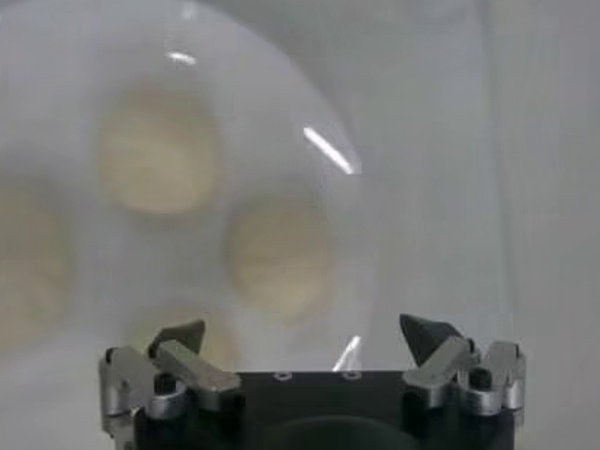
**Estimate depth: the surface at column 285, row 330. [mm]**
334

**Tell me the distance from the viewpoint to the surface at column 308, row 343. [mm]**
342

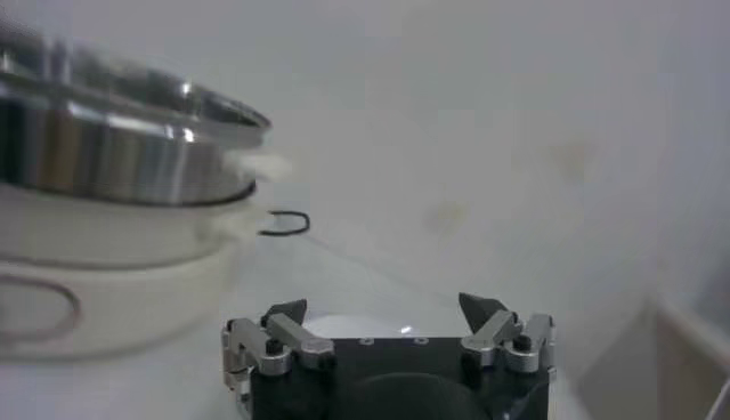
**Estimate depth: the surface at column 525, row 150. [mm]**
593

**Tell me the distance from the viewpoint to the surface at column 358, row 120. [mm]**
655

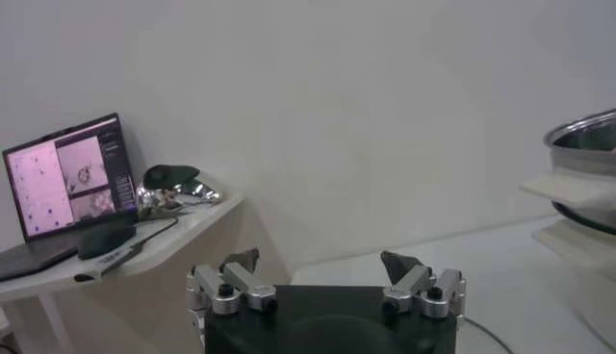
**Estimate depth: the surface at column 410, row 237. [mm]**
691

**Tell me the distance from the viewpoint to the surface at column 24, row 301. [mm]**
802

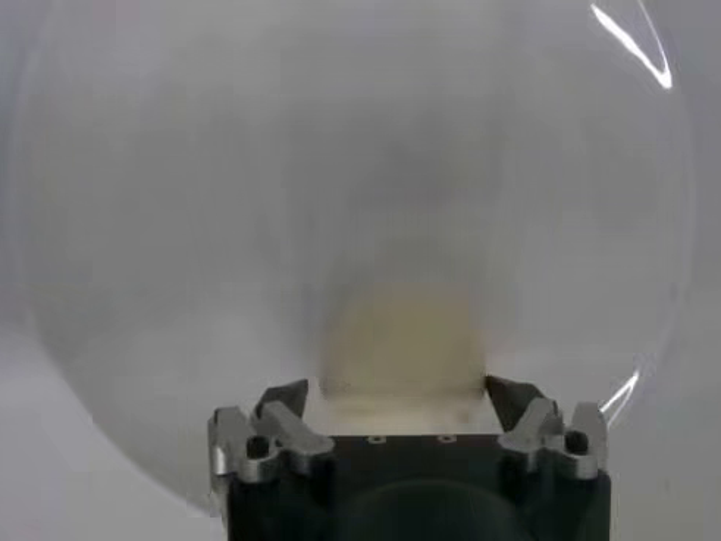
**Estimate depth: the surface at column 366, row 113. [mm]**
225

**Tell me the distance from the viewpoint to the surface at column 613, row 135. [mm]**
240

